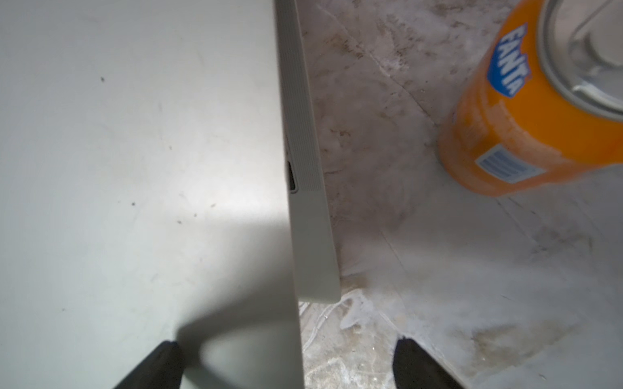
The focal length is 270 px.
1. how far away is pixel column 10, row 29 from the camera in this shot
No need to be exact.
It's 8 cm away.
2. Not the pixel distance, the real one: how far is pixel column 390, row 327 from pixel column 331, row 89? No need to be exact.
About 17 cm, straight-line.
3. I need the depth offset of pixel column 331, row 89 relative to pixel column 537, row 18, please. No need to be exact.
Pixel column 331, row 89 is 13 cm farther back.
4. Compute the depth of pixel column 390, row 327 in camera coordinates. No need to be exact.
Maybe 19 cm.
5. Could you tell me how far apart pixel column 316, row 87 and pixel column 537, row 18 really are? No need to be exact.
I'd say 15 cm.
6. How far does pixel column 316, row 87 lie from the point of view of this shot? No need to be exact.
I'd estimate 22 cm.
7. Pixel column 185, row 209 closer than 10 cm to the lens? (Y/N)
Y.
